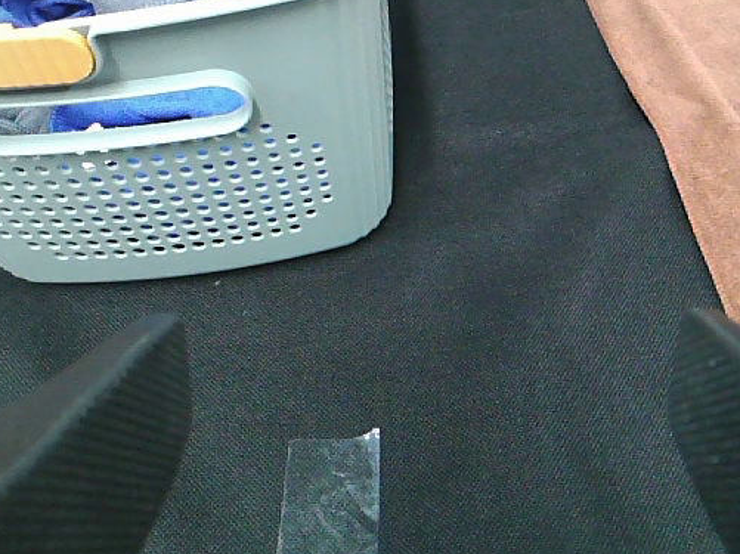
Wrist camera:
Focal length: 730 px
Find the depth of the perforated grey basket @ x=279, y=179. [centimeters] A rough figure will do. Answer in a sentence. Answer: Its depth is about 36 cm.
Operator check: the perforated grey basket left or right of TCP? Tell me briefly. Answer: Left, no doubt.
